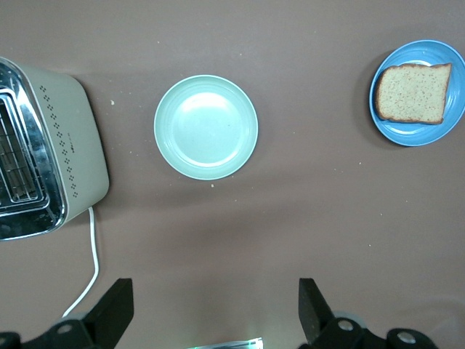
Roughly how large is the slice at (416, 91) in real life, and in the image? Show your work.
Actual size ≈ 13.8 cm
Edges: (376, 89), (446, 94)
Size in the image = √((446 - 376)² + (94 - 89)²) = 70 px
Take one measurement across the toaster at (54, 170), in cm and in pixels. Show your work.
Actual size ≈ 25.0 cm
Edges: (54, 72), (54, 230)
Size in the image = 230 - 72 = 158 px
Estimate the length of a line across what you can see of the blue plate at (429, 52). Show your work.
Actual size ≈ 19.9 cm
Edges: (417, 41), (417, 145)
Size in the image = 145 - 41 = 104 px
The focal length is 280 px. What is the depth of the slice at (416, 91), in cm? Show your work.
Distance from the camera = focal length · actual size / size in the image = 280 · 13.8 / 70 = 55.2 cm
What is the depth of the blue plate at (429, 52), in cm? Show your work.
Distance from the camera = focal length · actual size / size in the image = 280 · 19.9 / 104 = 53.6 cm
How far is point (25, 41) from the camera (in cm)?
51.4
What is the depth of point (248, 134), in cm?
55.5
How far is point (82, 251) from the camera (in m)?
0.604
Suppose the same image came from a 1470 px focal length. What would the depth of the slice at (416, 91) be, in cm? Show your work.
Distance from the camera = focal length · actual size / size in the image = 1470 · 13.8 / 70 = 289.8 cm
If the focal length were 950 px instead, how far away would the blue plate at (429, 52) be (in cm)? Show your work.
Distance from the camera = focal length · actual size / size in the image = 950 · 19.9 / 104 = 181.8 cm
